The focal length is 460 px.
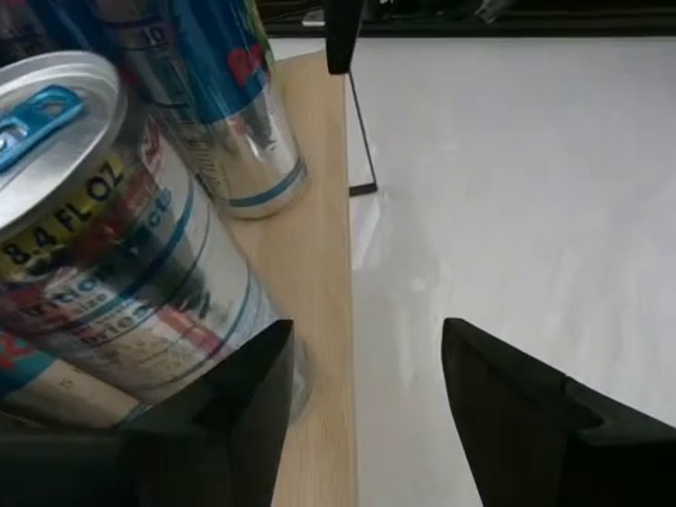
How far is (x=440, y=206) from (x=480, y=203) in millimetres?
34

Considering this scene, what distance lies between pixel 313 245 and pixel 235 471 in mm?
165

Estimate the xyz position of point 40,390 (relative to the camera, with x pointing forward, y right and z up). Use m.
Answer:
(0.136, -0.092, -0.043)

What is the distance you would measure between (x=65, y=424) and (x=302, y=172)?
154mm

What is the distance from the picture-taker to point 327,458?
0.166m

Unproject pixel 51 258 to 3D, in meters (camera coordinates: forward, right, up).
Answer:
(0.072, -0.046, -0.001)

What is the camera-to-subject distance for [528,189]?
0.395 meters

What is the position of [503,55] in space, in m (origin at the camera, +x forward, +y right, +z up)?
(0.499, 0.178, 0.214)

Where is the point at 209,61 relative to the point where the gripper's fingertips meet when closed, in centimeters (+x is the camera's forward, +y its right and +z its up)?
(6.0, -5.5, 9.2)

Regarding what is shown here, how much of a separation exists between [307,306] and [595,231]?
267 millimetres

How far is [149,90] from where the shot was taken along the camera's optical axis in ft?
0.585

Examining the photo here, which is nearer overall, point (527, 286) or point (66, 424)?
point (66, 424)

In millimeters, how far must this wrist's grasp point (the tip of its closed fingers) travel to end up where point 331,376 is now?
81

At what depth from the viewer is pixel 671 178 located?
371 millimetres

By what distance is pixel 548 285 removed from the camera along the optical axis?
0.343 m

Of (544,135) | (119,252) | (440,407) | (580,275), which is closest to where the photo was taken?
(119,252)

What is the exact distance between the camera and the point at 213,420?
0.060 m

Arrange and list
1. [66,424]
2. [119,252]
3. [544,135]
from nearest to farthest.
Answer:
[119,252]
[66,424]
[544,135]

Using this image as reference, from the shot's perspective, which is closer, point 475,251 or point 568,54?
point 475,251

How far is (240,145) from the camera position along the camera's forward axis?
19.9 centimetres

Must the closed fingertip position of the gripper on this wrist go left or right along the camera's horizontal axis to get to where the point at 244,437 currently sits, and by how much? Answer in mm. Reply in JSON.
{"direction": "left", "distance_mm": 20}

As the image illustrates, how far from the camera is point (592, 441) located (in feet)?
0.182

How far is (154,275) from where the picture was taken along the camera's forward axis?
0.089 meters

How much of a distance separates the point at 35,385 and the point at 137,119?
101 mm

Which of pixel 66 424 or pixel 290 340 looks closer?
pixel 290 340

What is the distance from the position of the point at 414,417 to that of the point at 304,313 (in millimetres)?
152

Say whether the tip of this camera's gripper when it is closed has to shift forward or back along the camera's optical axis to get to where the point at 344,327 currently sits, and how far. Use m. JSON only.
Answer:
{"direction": "forward", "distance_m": 0.086}
